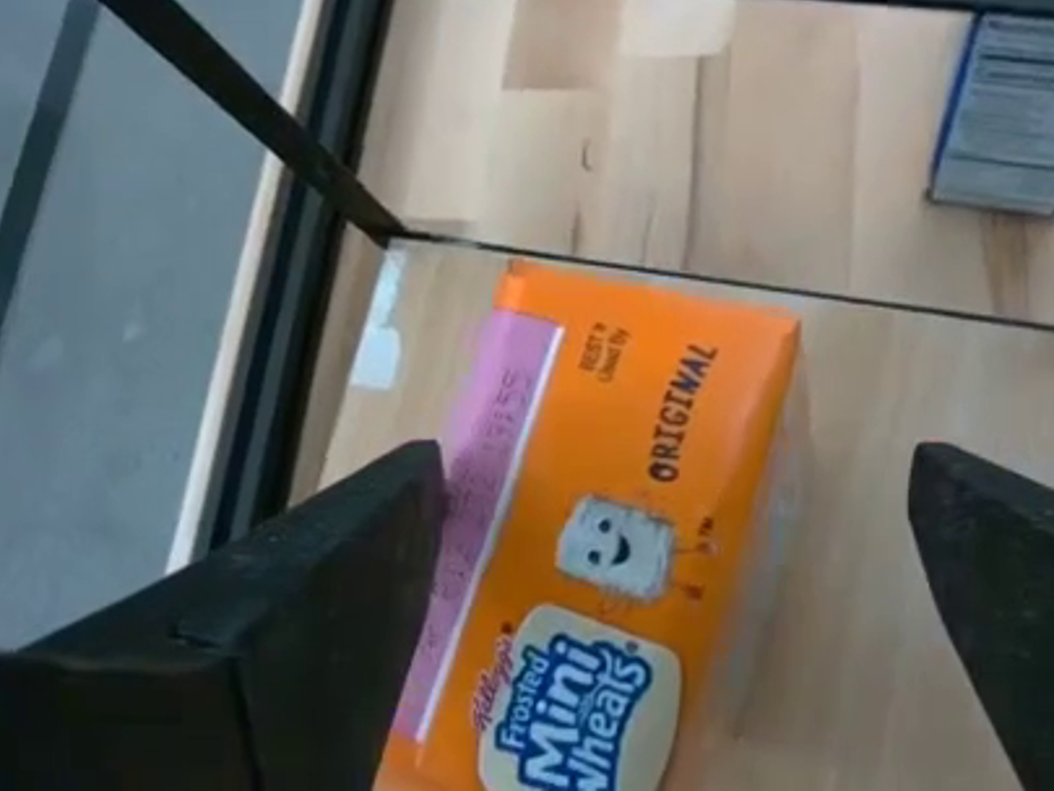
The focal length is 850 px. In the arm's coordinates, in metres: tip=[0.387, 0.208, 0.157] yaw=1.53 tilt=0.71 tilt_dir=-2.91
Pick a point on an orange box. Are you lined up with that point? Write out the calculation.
Orange box: pixel (623, 558)
Where the gripper would land, going straight down: (693, 489)
Gap right in the image ~ -0.011 m
Gap up in the image ~ -0.008 m
Image right, in the arm's axes = (cos(yaw), sin(yaw)) = (cos(1.53), sin(1.53)) = (0.041, 0.999)
Image up, in the arm's axes = (-sin(yaw), cos(yaw)) = (-0.999, 0.041)
Move = gap right * image right + gap up * image up = -0.011 * (0.041, 0.999) + (-0.008) * (-0.999, 0.041) = (0.008, -0.011) m
Target = tip + move = (0.387, 0.208) + (0.008, -0.011) = (0.395, 0.197) m
Length of the move = sqrt(0.008**2 + (-0.011)**2) = 0.014 m
Lined up (within 0.02 m)? 0.014 < 0.02, so yes
